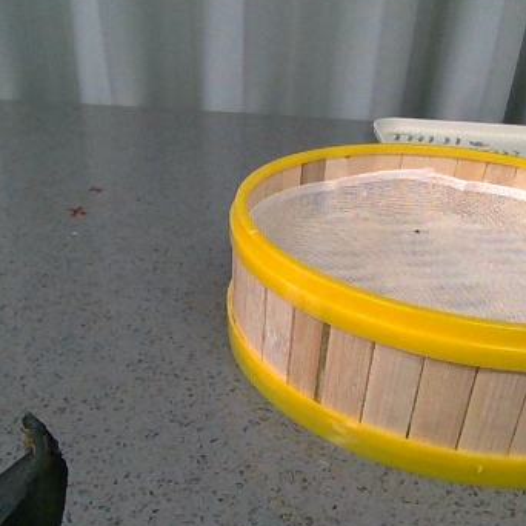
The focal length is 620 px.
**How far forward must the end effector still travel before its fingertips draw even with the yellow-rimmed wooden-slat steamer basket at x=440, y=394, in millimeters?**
Still 92 mm.

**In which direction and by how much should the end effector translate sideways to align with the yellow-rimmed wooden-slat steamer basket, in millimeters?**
From here, 53 mm to the right.

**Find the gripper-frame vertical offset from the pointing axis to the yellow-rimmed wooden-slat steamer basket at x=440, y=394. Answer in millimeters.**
Move the gripper 52 mm down.

